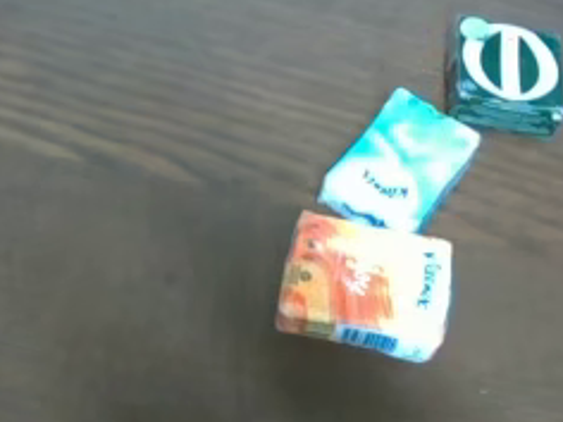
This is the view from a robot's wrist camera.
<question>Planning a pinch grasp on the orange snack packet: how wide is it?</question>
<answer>7.5 centimetres.</answer>
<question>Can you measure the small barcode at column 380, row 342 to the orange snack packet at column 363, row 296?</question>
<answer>2.2 centimetres.</answer>
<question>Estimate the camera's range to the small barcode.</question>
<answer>34.7 centimetres.</answer>
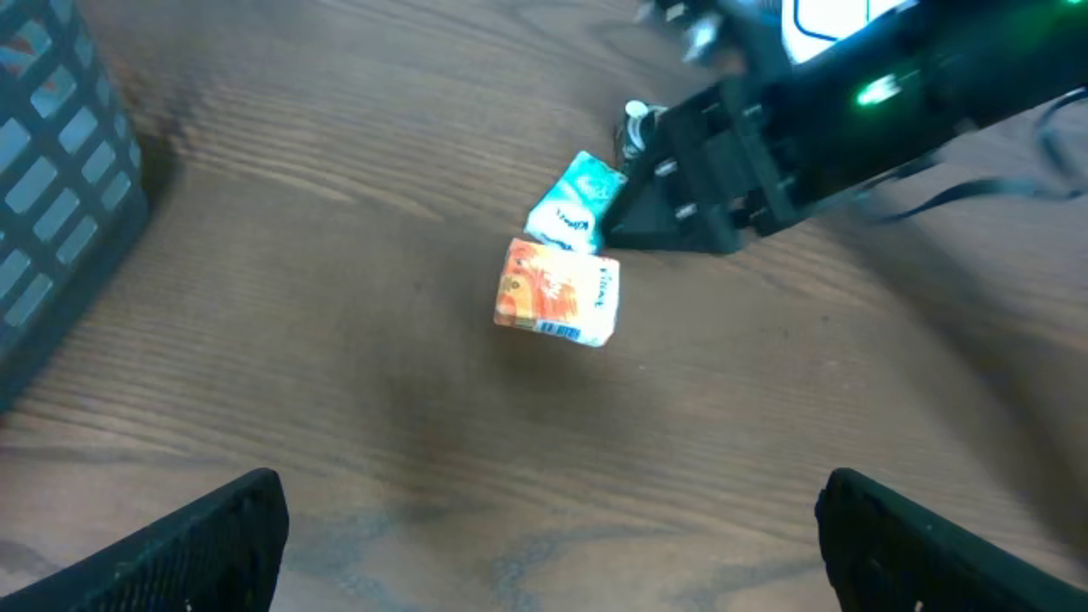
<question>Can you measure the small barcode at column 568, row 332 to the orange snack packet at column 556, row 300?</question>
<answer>2.1 centimetres.</answer>
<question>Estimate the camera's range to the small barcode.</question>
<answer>34.4 centimetres.</answer>
